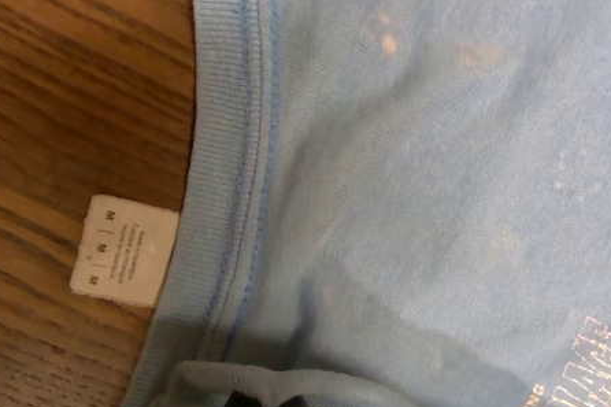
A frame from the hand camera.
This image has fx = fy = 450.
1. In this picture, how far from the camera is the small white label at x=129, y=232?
About 11.7 centimetres
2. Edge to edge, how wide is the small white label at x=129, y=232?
About 2.3 centimetres
